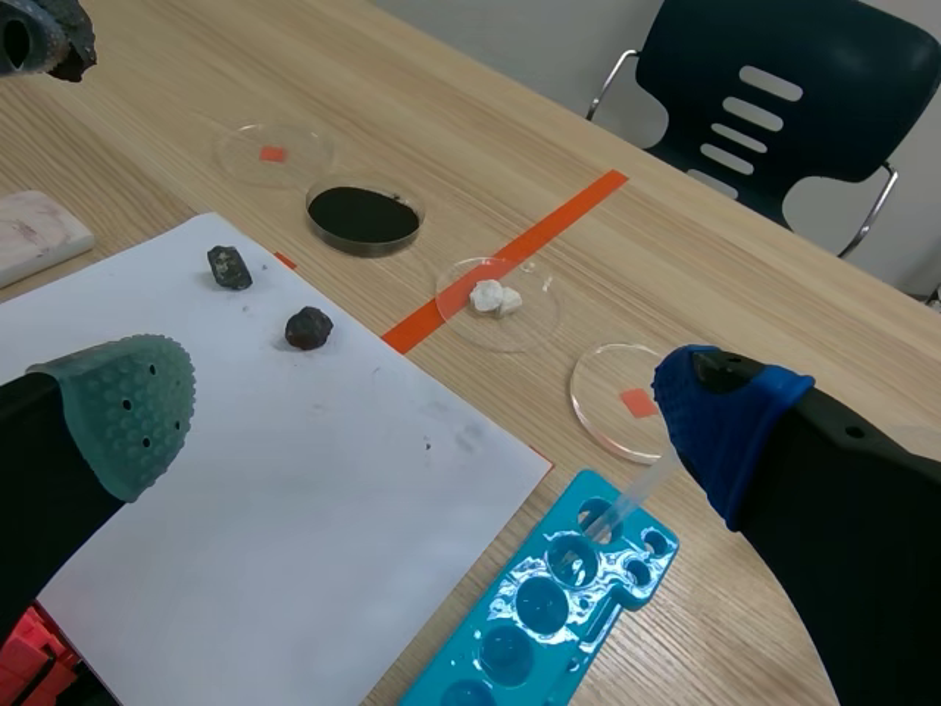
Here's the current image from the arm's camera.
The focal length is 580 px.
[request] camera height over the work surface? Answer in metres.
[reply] 0.280 metres.
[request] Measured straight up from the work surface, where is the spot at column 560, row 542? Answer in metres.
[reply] 0.070 metres.
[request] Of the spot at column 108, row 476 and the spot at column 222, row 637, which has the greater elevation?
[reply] The spot at column 108, row 476.
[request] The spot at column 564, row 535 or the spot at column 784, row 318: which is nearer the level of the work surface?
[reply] The spot at column 784, row 318.
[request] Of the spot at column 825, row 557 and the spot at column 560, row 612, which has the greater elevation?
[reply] The spot at column 825, row 557.
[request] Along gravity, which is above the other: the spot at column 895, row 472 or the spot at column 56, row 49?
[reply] The spot at column 895, row 472.
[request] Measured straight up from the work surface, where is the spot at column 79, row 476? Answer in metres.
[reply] 0.195 metres.
